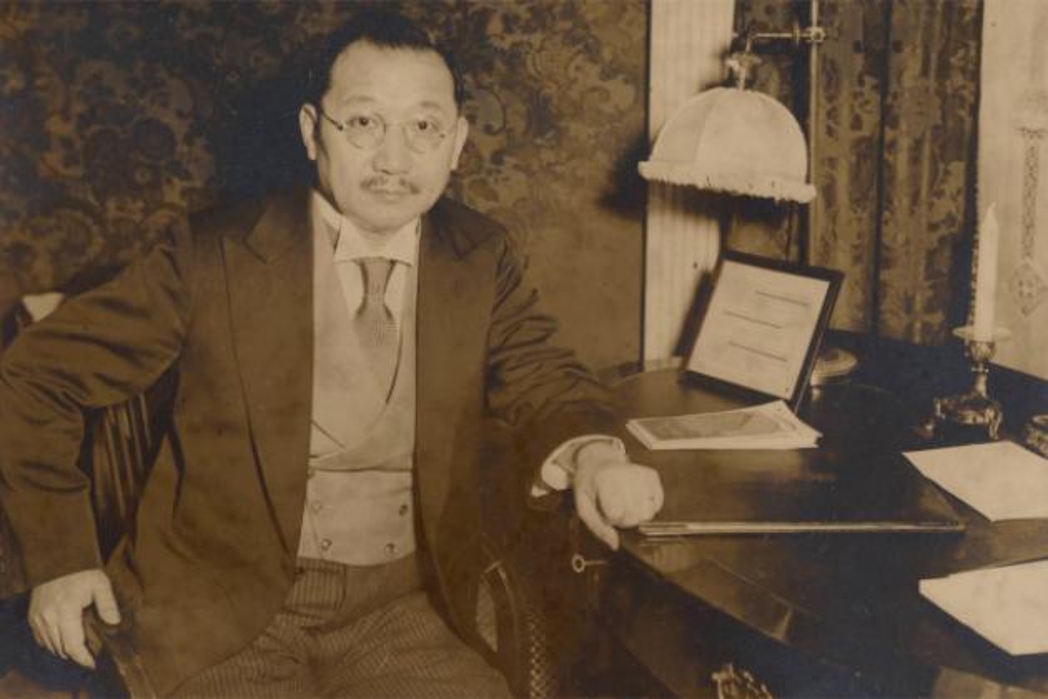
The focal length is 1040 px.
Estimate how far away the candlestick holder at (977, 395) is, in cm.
153.8
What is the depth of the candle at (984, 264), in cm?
146.4
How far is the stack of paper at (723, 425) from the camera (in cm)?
151.2
